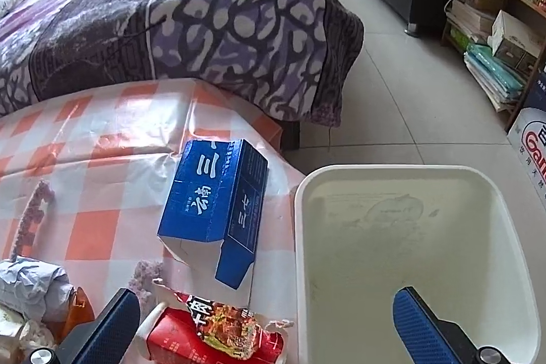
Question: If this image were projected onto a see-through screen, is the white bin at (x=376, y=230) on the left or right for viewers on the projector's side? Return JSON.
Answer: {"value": "right"}

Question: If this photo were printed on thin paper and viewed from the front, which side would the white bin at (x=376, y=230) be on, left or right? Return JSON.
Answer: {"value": "right"}

